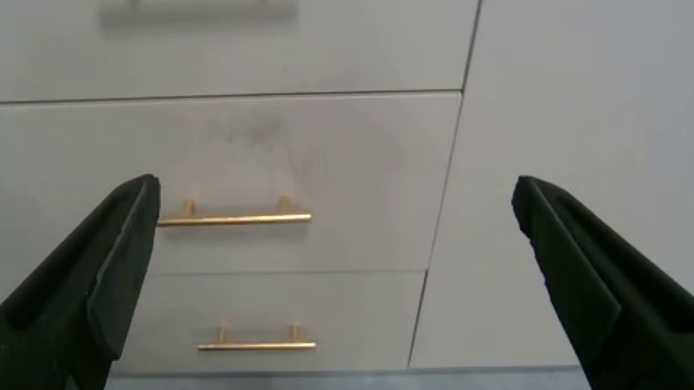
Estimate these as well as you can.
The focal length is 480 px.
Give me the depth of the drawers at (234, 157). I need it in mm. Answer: It's 407mm away.
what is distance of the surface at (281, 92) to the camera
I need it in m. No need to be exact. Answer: Depth: 0.37m.
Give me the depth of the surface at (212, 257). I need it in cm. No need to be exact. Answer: Looks like 49cm.
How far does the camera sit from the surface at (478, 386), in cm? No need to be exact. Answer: Maybe 76cm.
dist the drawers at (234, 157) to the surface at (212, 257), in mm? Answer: ~139mm
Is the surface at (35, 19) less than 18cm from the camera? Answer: No
